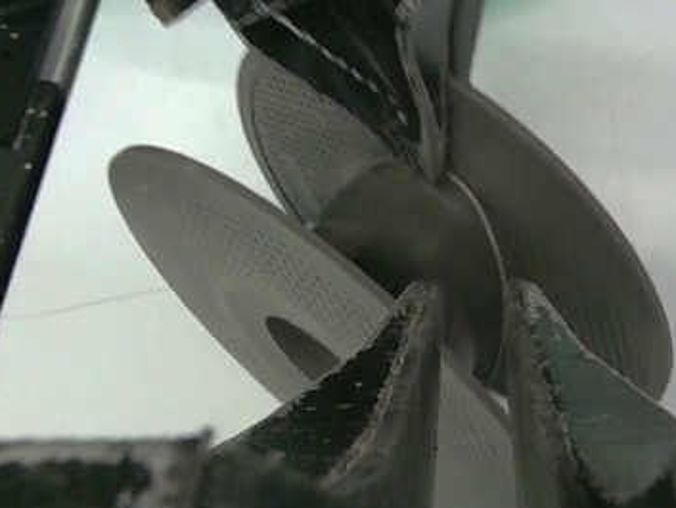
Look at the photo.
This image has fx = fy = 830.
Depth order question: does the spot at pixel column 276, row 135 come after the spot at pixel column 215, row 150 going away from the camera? no
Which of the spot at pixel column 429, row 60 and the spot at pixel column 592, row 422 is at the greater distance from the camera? the spot at pixel column 429, row 60
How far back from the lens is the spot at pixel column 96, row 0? roughly 49.2 cm
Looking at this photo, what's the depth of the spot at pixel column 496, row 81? roughly 47.7 cm
